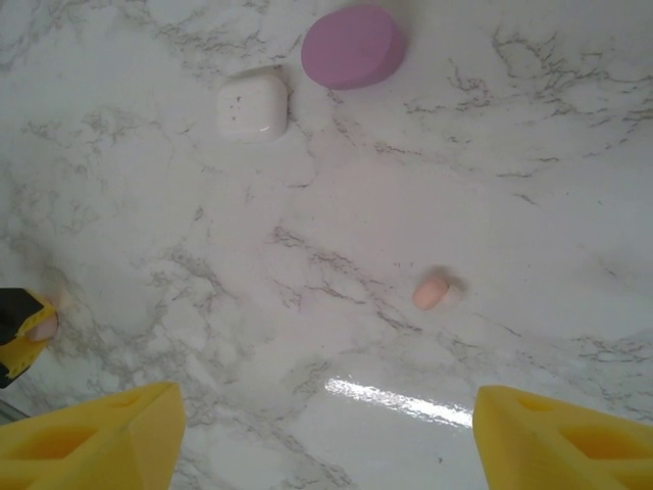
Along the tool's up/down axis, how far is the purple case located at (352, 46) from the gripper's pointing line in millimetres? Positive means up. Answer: 76
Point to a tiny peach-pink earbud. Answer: (429, 292)
